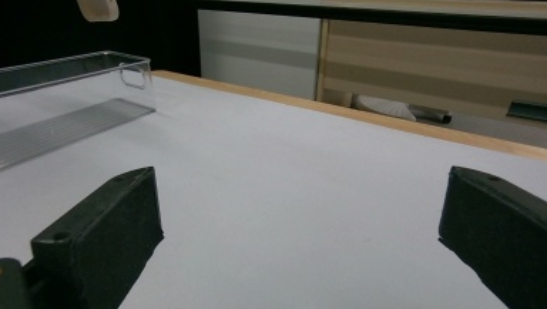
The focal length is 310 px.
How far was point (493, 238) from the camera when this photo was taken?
0.253 ft

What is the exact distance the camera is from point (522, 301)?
7.0cm

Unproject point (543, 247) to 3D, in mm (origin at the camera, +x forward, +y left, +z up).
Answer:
(65, -57, -20)

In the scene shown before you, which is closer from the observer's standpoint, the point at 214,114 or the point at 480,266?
the point at 480,266

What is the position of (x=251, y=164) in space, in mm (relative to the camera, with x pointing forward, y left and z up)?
(327, 23, -11)

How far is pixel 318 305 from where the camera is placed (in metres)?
0.185

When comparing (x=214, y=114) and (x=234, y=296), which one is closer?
(x=234, y=296)

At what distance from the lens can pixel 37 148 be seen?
1.099ft

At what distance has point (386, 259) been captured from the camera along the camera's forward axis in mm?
217

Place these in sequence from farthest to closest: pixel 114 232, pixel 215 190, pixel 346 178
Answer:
pixel 346 178 > pixel 215 190 > pixel 114 232

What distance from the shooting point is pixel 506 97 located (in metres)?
1.213

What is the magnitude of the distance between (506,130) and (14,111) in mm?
2299

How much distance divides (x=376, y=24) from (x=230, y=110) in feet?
3.677

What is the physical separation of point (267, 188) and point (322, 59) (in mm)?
1354

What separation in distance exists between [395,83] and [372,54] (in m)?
0.165

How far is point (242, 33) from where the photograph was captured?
5.414 ft

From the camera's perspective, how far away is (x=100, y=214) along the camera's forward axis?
0.215 ft

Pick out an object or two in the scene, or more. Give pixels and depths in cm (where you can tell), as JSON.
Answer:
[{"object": "case", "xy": [94, 4], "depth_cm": 36.1}, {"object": "long clear tray", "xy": [49, 108]}]
